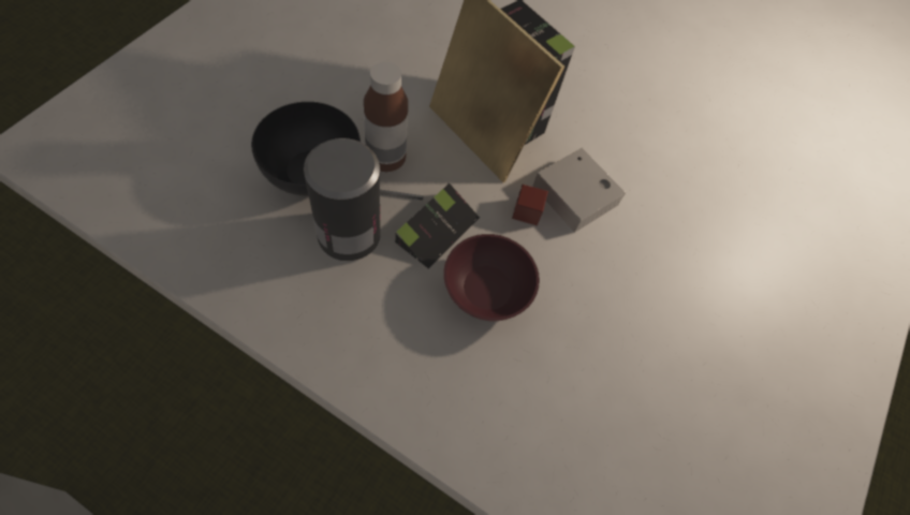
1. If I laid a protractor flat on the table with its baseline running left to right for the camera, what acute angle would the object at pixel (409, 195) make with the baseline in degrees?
6
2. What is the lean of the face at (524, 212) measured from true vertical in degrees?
1
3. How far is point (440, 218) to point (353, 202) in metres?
0.14
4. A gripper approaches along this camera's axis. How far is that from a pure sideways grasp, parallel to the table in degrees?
61
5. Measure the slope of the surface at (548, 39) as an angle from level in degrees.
0
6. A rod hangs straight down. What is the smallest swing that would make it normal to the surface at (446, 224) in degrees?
24
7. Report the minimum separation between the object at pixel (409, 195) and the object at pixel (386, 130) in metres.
0.03
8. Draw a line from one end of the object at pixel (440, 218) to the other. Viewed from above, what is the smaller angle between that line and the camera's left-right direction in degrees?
50
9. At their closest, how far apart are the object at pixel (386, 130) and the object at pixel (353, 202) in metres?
0.06
